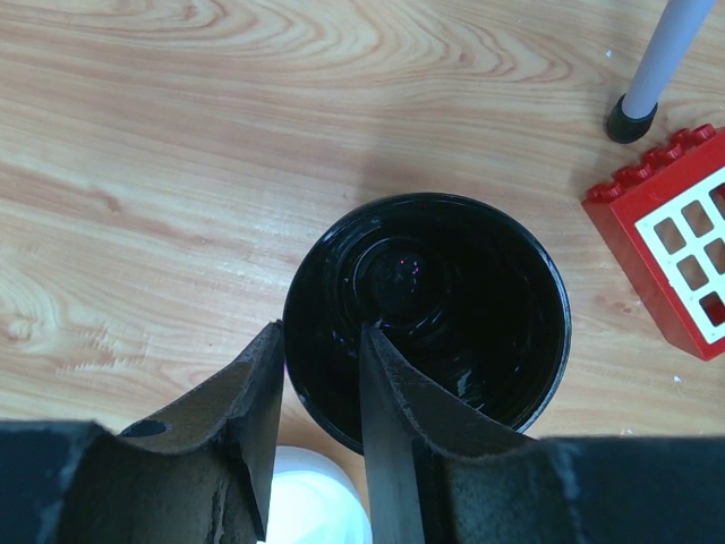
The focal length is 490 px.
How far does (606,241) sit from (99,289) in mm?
292

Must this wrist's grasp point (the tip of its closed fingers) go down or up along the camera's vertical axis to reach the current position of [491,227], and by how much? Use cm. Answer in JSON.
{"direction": "up", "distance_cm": 3.3}

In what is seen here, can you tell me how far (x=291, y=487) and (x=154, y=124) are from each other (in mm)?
213

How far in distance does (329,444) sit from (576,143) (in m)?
0.22

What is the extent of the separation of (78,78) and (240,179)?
10.7 centimetres

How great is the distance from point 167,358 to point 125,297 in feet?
0.15

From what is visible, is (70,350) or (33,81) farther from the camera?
(70,350)

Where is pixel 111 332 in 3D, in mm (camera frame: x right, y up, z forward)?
(-153, -37, 286)

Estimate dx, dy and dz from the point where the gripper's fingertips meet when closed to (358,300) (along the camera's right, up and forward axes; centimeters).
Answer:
(1.0, 0.6, 7.3)

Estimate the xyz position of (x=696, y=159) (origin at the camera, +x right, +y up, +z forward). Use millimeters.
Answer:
(155, 53, 239)

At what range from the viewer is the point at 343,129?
0.879 feet

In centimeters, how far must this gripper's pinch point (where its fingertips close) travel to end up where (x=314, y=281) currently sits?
2.4

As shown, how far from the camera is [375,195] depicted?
0.898ft

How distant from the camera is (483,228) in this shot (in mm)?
162

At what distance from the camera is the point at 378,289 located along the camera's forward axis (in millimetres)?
224

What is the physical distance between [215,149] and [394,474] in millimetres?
234

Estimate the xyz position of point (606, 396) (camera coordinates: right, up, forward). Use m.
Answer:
(0.140, -0.072, 0.292)

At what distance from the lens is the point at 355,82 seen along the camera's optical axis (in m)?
0.26

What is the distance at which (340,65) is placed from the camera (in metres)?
0.26

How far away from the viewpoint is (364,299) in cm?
22.4

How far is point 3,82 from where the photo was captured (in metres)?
0.26

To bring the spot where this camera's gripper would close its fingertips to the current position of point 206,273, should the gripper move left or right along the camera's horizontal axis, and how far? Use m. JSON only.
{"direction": "left", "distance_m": 0.079}

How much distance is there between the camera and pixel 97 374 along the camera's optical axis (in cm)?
29.0

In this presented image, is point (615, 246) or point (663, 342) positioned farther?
point (663, 342)
